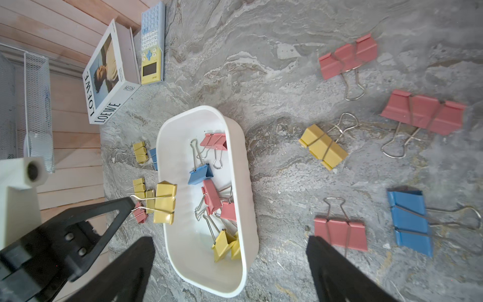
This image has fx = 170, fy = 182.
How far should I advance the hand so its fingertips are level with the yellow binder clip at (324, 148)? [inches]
4.5 inches

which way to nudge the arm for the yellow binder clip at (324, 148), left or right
right

